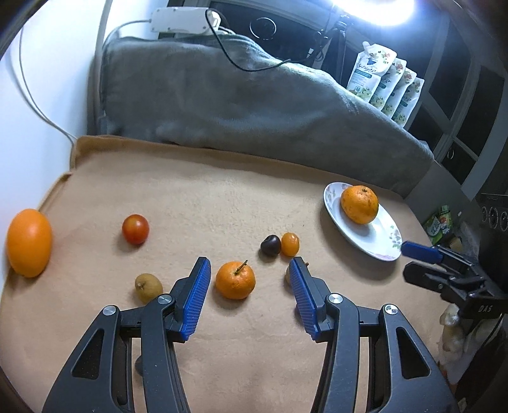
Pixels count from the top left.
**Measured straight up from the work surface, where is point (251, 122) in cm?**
It's 8.2 cm up.

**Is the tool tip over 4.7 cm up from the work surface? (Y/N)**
Y

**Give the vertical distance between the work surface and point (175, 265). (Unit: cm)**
It's 0.0 cm up.

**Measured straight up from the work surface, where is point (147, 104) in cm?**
It's 8.3 cm up.

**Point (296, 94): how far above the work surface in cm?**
Its height is 14.6 cm.

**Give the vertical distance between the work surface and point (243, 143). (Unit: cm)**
It's 4.2 cm up.

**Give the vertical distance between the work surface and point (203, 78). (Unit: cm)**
Its height is 13.6 cm.

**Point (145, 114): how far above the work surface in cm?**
It's 6.5 cm up.

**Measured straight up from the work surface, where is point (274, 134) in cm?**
Its height is 7.3 cm.

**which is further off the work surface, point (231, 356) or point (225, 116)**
Point (225, 116) is higher.

